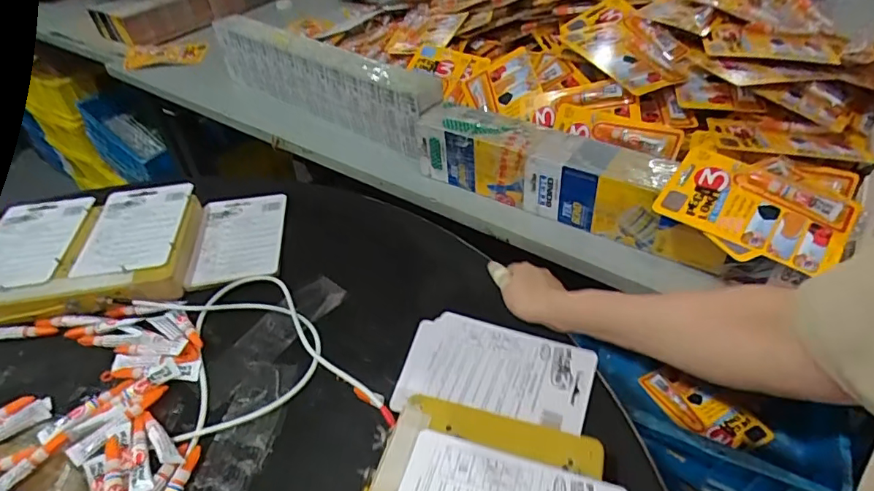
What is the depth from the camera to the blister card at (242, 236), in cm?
69.7
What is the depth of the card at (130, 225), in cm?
67.7
